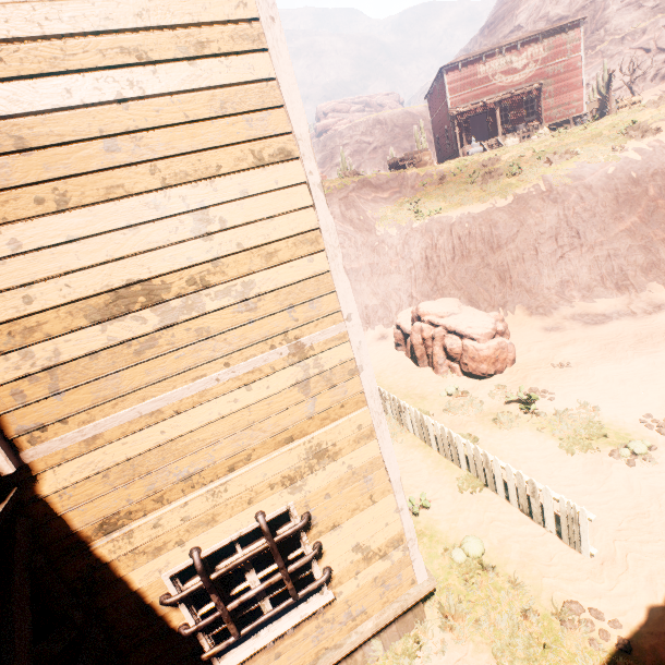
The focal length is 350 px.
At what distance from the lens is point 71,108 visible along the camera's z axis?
8.35 ft

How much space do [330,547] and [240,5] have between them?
547cm

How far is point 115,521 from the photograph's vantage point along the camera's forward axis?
10.5 ft

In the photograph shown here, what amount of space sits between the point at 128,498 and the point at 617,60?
55.4 m

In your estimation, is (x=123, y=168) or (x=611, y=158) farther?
(x=611, y=158)

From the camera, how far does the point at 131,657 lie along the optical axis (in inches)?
137

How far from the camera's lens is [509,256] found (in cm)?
1557

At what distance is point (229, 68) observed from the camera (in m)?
2.88

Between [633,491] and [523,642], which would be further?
[633,491]

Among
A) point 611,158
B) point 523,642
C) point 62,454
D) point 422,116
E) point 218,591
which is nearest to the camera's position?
point 62,454

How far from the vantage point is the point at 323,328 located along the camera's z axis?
3642 mm

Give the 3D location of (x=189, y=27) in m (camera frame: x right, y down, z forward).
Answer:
(-1.11, -2.37, 2.73)

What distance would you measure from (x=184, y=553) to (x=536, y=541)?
583 cm

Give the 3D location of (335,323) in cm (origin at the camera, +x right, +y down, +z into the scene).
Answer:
(3, -10, 369)

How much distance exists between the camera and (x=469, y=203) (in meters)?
17.8

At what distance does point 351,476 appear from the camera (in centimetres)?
414

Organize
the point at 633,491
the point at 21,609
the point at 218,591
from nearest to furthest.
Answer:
the point at 21,609, the point at 218,591, the point at 633,491

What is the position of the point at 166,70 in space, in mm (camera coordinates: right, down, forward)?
(-1287, -2032, 2724)

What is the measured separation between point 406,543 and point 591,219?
15.9 metres

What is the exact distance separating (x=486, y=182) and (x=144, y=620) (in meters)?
21.4

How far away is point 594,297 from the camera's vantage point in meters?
14.0

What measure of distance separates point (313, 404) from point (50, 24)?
11.9 ft

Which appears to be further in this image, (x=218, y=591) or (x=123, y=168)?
(x=218, y=591)
